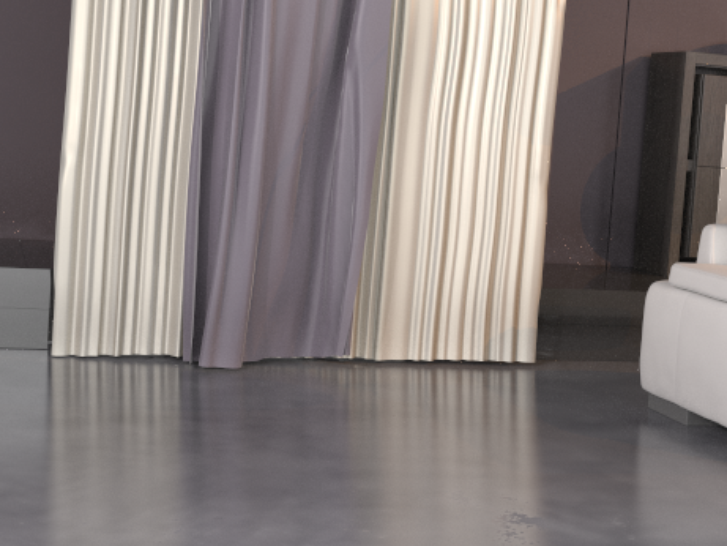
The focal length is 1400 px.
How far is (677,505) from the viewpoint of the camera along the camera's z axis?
366cm

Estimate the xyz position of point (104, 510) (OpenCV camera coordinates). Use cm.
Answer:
(-59, 54, 329)

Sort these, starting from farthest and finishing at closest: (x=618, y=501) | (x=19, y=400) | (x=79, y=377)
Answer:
(x=79, y=377), (x=19, y=400), (x=618, y=501)

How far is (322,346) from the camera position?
17.4 feet

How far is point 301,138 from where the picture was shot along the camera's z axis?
514 centimetres

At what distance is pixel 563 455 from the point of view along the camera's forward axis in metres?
4.14

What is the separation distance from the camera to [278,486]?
3589 mm

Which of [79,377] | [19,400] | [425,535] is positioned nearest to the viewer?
[425,535]

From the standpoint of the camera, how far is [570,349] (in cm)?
584

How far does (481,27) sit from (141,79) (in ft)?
4.38

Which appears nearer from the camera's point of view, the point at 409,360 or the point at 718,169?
the point at 409,360

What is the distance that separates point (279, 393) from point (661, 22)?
321cm

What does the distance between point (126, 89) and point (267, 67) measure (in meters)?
0.52

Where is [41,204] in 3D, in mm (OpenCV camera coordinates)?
(-1404, -303, 6179)

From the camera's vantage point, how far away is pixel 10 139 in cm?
611

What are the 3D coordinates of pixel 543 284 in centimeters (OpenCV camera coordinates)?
(76, 5, 588)

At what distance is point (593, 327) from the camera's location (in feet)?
19.2

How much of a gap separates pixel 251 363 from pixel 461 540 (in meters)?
2.15

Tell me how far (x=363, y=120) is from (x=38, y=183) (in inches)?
68.7

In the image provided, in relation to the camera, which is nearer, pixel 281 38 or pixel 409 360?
pixel 281 38

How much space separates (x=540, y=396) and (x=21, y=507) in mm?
2238

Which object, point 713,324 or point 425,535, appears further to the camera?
point 713,324

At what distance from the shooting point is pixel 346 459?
3.91 meters
